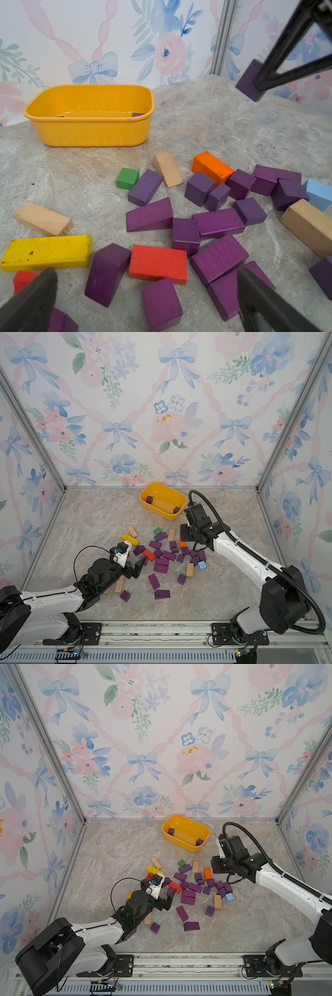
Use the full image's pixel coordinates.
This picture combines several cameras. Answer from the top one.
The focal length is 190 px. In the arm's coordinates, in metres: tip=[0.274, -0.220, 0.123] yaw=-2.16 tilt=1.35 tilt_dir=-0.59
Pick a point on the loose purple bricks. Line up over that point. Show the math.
Loose purple bricks: pixel (107, 273)
Spot straight below the gripper: (148, 323)
Offset right in the image ≈ -0.041 m
Offset up in the image ≈ 0.039 m
Image right, in the arm's axes = (cos(yaw), sin(yaw)) = (cos(-2.16), sin(-2.16)) = (-0.556, -0.831)
Image up, in the arm's axes = (-sin(yaw), cos(yaw)) = (0.831, -0.556)
Move = offset right × image right + offset up × image up = -0.041 × (-0.556, -0.831) + 0.039 × (0.831, -0.556) = (0.055, 0.012) m
New position = tip + move = (0.274, -0.220) + (0.055, 0.012) = (0.329, -0.208) m
Distance to move = √(0.055² + 0.012²) = 0.056 m
Lined up already (within 0.02 m)? 0.056 ≥ 0.02, so no
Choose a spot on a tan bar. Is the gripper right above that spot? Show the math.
Tan bar: pixel (42, 218)
Spot straight below the gripper: (148, 323)
Offset right in the image ≈ -0.134 m
Offset up in the image ≈ 0.103 m
Image right, in the arm's axes = (cos(yaw), sin(yaw)) = (cos(-2.16), sin(-2.16)) = (-0.556, -0.831)
Image up, in the arm's axes = (-sin(yaw), cos(yaw)) = (0.831, -0.556)
Move = offset right × image right + offset up × image up = -0.134 × (-0.556, -0.831) + 0.103 × (0.831, -0.556) = (0.160, 0.054) m
New position = tip + move = (0.274, -0.220) + (0.160, 0.054) = (0.434, -0.166) m
Distance to move = √(0.160² + 0.054²) = 0.169 m
Lined up (within 0.02 m)? 0.169 ≥ 0.02, so no
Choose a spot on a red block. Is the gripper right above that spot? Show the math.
Red block: pixel (157, 263)
Spot straight below the gripper: (148, 323)
Offset right in the image ≈ 0.009 m
Offset up in the image ≈ 0.051 m
Image right, in the arm's axes = (cos(yaw), sin(yaw)) = (cos(-2.16), sin(-2.16)) = (-0.556, -0.831)
Image up, in the arm's axes = (-sin(yaw), cos(yaw)) = (0.831, -0.556)
Move = offset right × image right + offset up × image up = 0.009 × (-0.556, -0.831) + 0.051 × (0.831, -0.556) = (0.037, -0.036) m
New position = tip + move = (0.274, -0.220) + (0.037, -0.036) = (0.311, -0.256) m
Distance to move = √(0.037² + (-0.036)²) = 0.052 m
Lined up (within 0.02 m)? 0.052 ≥ 0.02, so no
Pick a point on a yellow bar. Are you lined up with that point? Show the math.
Yellow bar: pixel (46, 252)
Spot straight below the gripper: (148, 323)
Offset right in the image ≈ -0.112 m
Offset up in the image ≈ 0.062 m
Image right, in the arm's axes = (cos(yaw), sin(yaw)) = (cos(-2.16), sin(-2.16)) = (-0.556, -0.831)
Image up, in the arm's axes = (-sin(yaw), cos(yaw)) = (0.831, -0.556)
Move = offset right × image right + offset up × image up = -0.112 × (-0.556, -0.831) + 0.062 × (0.831, -0.556) = (0.114, 0.059) m
New position = tip + move = (0.274, -0.220) + (0.114, 0.059) = (0.388, -0.161) m
Distance to move = √(0.114² + 0.059²) = 0.128 m
Lined up (within 0.02 m)? 0.128 ≥ 0.02, so no
